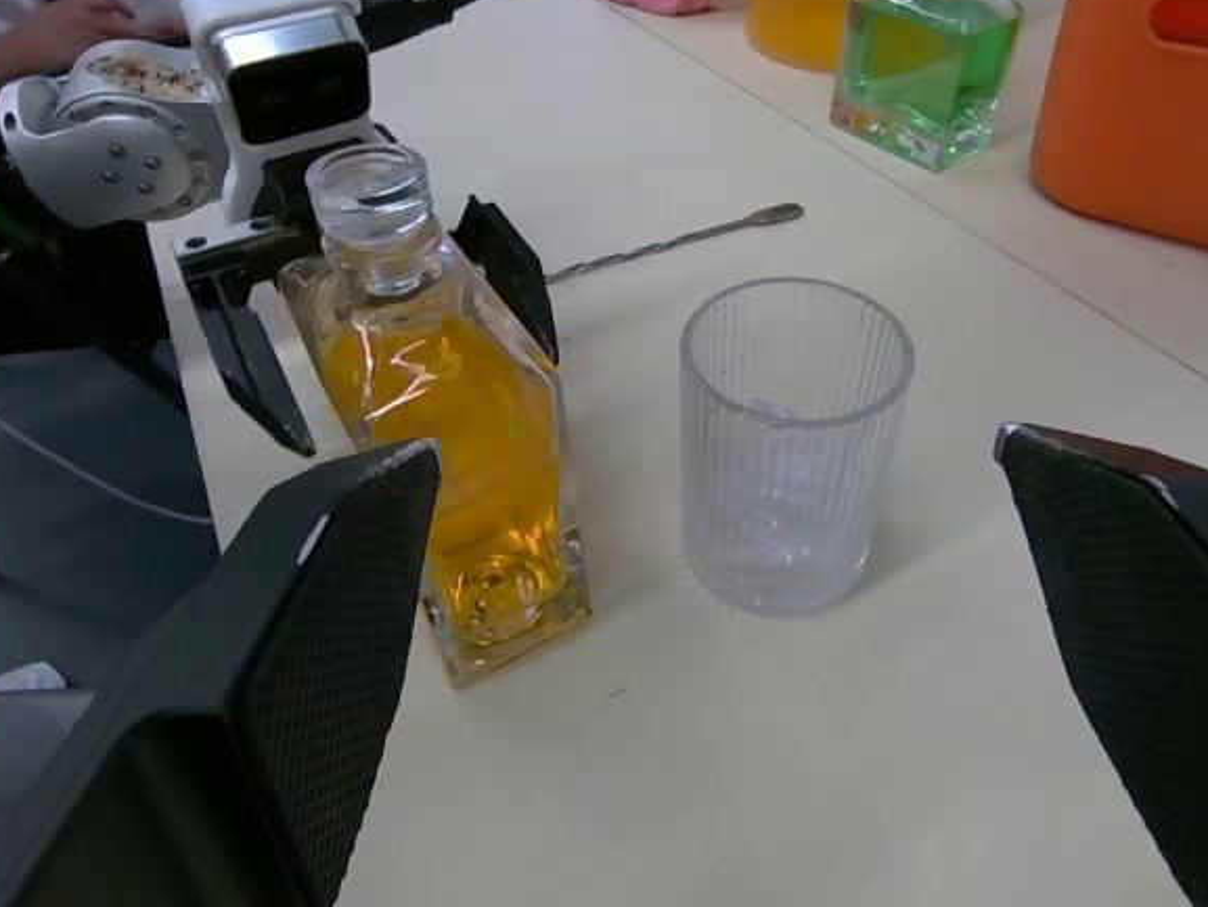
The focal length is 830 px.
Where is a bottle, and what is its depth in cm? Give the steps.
Position in the image: (417, 346)
Opposite edges: (353, 438), (543, 356)
Size in pixels = √((543 - 353)² + (438 - 356)²) = 207 px
True size ≈ 5.3 cm
Distance = focal length × true size / size in pixels = 830 × 5.3 / 207 = 21.3 cm
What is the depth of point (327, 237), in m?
0.196
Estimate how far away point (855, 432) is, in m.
0.222
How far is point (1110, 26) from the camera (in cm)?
38.3
